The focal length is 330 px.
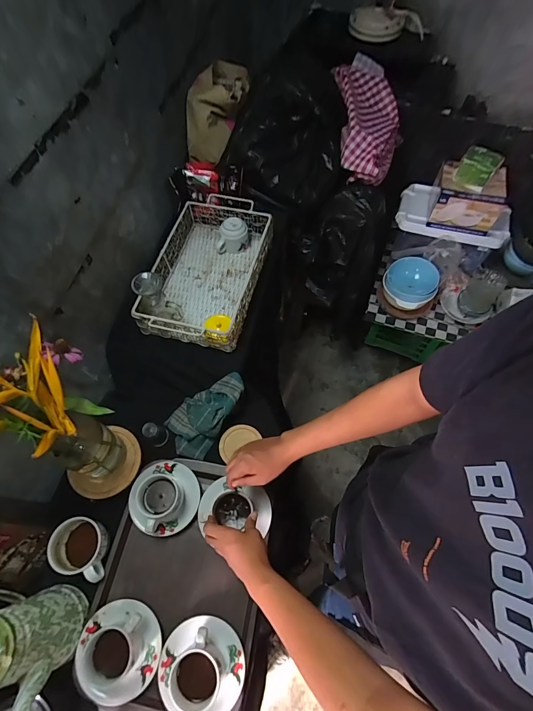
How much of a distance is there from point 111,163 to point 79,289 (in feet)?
0.910

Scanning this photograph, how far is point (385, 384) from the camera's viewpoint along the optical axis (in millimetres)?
471

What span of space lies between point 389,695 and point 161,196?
1106mm

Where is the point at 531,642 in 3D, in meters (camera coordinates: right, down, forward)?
(0.144, 0.157, 0.170)

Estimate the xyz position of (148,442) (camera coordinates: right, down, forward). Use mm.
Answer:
(-268, 201, 730)

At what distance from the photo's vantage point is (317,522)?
1207 mm

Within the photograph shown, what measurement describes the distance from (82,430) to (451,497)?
1.995 feet

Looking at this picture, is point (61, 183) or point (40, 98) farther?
point (61, 183)

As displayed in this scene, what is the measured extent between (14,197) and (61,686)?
2.615 ft

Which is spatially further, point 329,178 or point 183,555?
point 329,178

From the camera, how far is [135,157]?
2.672 ft

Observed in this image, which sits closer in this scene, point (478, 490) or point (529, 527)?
point (529, 527)

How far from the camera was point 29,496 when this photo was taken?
62.5 cm

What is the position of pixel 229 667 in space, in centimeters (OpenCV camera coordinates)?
(-6.5, 54.2, 52.5)

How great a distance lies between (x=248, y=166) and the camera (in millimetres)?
930

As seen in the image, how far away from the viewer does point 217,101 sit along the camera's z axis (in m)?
0.932

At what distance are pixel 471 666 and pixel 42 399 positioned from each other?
0.564 m

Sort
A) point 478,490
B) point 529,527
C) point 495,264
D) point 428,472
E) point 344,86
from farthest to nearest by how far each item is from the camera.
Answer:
1. point 495,264
2. point 344,86
3. point 428,472
4. point 478,490
5. point 529,527

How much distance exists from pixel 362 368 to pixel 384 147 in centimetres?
87.1

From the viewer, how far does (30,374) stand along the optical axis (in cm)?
46.7

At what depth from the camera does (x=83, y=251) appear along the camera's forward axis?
2.268ft

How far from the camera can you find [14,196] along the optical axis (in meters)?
0.523

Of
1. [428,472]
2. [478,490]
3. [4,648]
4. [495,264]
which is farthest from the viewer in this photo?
[495,264]
